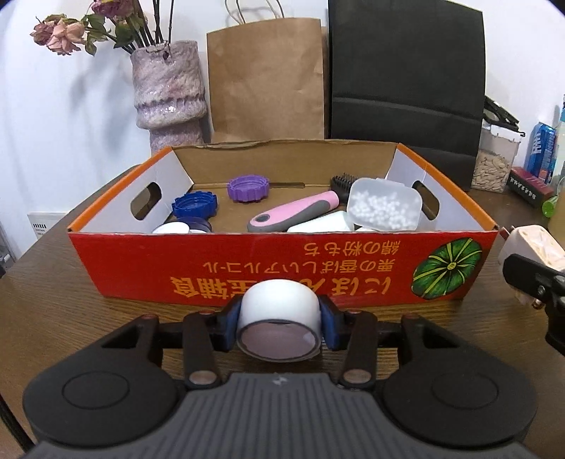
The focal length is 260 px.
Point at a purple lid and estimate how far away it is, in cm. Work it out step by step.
Position in the image: (246, 188)
Opposite edges: (227, 190), (268, 186)
Apparent size = √((268 − 227)² + (190 − 186)²) = 41 px
Actual size ≈ 5.3 cm
Depth = focal length × actual size / apparent size = 260 × 5.3 / 41 = 33.6 cm
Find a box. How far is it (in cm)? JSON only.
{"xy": [357, 268], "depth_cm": 16.2}
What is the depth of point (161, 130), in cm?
39.9
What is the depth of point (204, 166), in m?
0.362
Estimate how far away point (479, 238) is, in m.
0.146
